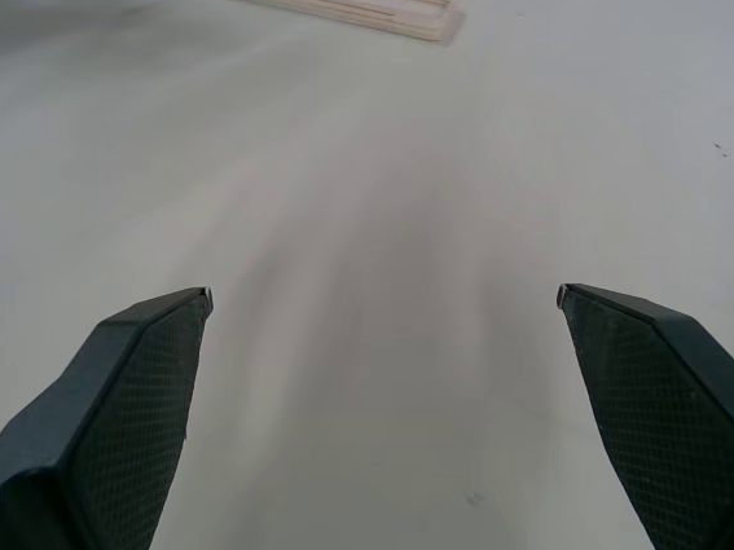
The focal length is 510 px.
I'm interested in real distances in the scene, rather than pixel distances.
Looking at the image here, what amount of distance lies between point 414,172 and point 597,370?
141 mm

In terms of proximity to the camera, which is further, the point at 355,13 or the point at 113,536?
the point at 355,13

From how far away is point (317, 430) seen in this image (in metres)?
0.14

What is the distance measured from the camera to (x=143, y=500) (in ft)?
0.23

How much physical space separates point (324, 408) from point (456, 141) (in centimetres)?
14.4

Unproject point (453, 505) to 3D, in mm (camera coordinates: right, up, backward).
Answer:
(20, -55, -122)

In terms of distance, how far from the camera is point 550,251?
7.54 inches

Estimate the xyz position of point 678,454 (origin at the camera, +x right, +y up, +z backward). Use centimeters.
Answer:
(4.1, -2.4, -6.7)

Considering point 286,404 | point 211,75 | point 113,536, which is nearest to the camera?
point 113,536

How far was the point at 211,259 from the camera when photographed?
17.6cm

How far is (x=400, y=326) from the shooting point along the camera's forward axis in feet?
0.54

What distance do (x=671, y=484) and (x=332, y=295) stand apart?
0.381 feet

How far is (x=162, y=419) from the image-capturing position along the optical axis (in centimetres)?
7.9

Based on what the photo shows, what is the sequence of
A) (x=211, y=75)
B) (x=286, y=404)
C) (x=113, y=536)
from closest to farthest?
(x=113, y=536), (x=286, y=404), (x=211, y=75)

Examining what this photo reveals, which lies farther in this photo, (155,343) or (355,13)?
(355,13)

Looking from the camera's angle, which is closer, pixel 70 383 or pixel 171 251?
pixel 70 383

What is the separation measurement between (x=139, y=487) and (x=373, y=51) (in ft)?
0.90

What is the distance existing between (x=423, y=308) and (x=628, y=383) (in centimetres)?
9.2

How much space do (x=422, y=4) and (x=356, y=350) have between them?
10.68 inches

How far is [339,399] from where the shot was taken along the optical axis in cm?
14.5

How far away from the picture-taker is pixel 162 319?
0.08 meters

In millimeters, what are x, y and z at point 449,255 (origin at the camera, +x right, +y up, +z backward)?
(30, 7, -186)

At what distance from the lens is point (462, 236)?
0.19 m
